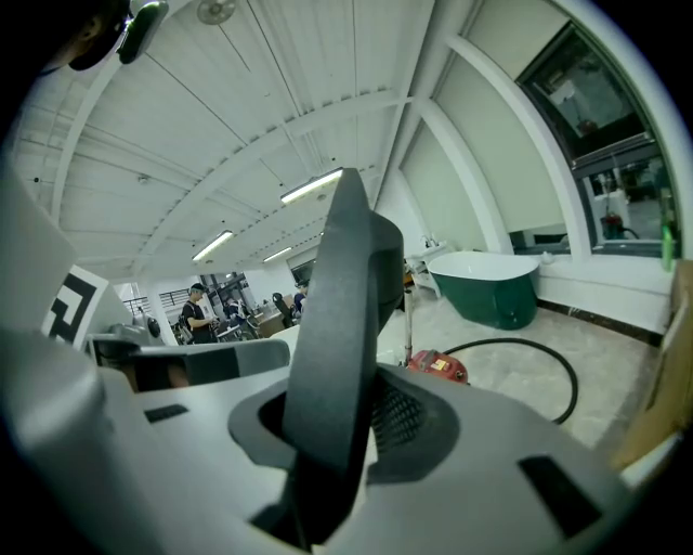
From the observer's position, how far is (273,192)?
2676mm

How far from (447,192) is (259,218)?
3697 millimetres

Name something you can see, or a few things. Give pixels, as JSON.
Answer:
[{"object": "single black nozzle", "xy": [349, 283]}]

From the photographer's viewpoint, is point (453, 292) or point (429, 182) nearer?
point (453, 292)

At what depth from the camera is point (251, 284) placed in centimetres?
562.1

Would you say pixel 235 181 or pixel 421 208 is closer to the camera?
pixel 235 181

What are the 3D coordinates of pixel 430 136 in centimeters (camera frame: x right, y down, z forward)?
(116.3, -202.0, 170.7)

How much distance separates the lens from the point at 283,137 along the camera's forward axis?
1475mm

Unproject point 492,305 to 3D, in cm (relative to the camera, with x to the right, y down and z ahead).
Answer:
(124.7, 22.1, 113.0)

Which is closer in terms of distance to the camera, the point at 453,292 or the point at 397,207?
the point at 453,292

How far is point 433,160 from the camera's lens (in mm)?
1952

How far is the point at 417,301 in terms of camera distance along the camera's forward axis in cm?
273.1

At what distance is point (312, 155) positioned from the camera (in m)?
2.203

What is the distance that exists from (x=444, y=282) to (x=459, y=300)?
253mm

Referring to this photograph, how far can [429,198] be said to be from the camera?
2548 mm

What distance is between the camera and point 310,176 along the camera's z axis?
2.412m

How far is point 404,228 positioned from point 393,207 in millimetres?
636

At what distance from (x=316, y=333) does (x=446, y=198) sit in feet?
9.308
